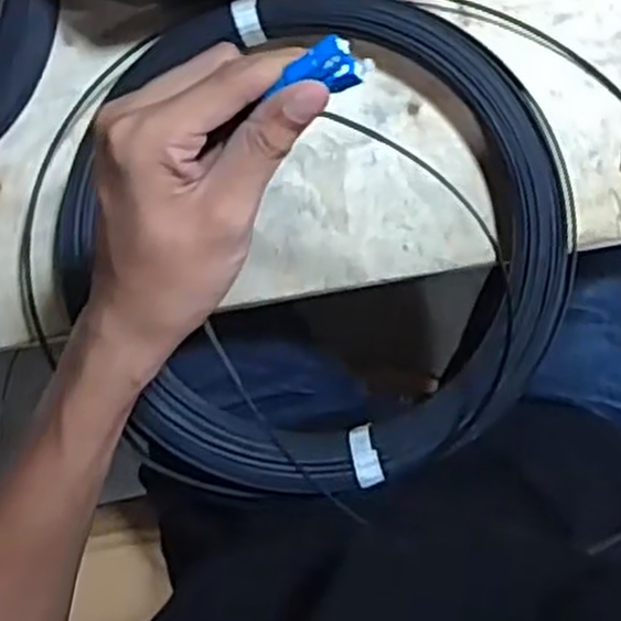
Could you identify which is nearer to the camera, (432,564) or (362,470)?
(432,564)

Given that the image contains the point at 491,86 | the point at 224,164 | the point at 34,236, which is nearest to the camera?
the point at 224,164

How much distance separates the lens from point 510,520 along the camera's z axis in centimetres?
46.2

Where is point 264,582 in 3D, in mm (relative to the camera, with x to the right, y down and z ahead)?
(-22, 129, 439)

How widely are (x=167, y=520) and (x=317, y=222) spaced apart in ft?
0.844

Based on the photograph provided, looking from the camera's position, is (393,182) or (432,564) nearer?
(432,564)

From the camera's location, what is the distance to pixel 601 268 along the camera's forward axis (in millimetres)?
631

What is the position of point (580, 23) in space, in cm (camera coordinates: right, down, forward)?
(17.6, -18.6, 53.8)

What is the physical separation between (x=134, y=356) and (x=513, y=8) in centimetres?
35.1

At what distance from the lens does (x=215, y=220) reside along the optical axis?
1.084 feet

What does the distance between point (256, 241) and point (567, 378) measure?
0.771 feet

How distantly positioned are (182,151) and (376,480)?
0.949 ft

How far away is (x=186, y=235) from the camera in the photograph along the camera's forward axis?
32.7cm

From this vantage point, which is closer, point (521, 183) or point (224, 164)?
point (224, 164)

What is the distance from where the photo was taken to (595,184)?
1.792 feet

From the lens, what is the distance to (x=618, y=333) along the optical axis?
24.67 inches

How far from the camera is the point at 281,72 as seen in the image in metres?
0.317

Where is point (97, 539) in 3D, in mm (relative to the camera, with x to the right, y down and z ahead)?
(-172, 183, 738)

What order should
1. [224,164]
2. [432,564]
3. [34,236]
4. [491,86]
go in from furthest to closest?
1. [34,236]
2. [491,86]
3. [432,564]
4. [224,164]

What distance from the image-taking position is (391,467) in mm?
539

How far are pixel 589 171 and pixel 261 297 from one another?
22.9 cm

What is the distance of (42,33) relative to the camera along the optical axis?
569mm

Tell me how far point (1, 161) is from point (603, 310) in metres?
0.439
